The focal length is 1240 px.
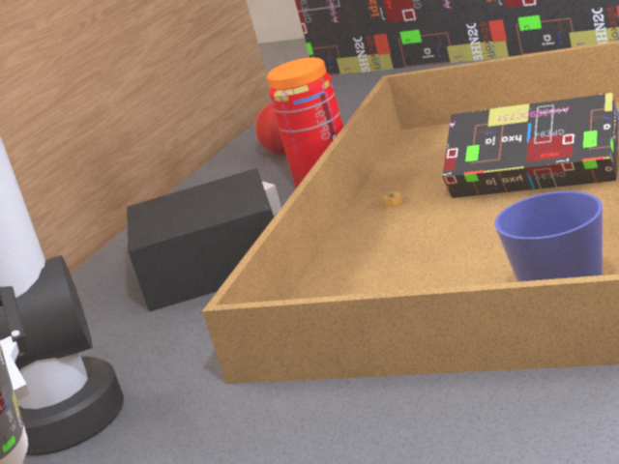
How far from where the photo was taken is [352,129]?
143.7 cm

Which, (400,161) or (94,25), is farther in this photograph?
(94,25)

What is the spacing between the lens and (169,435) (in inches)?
41.35

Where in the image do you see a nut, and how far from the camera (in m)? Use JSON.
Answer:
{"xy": [392, 199], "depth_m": 1.366}

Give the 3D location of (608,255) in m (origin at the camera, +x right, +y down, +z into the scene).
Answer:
(0.274, 0.022, 1.137)

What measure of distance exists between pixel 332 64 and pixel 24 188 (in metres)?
0.626

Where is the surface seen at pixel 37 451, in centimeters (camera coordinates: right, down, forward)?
(-23.5, 19.0, 107.0)

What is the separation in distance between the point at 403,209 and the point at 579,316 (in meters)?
0.418

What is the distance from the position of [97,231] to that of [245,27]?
484mm

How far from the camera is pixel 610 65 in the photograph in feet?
4.834

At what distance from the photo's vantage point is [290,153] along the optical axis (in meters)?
1.456

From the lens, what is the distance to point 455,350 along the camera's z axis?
1.015 meters

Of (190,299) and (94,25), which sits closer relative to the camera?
(190,299)

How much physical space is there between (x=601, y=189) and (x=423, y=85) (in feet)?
1.171

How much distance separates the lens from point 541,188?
1.312m

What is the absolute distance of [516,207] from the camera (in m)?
1.081

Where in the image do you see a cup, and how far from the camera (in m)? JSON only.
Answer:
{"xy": [556, 249], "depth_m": 1.010}

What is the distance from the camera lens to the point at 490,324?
99.3cm
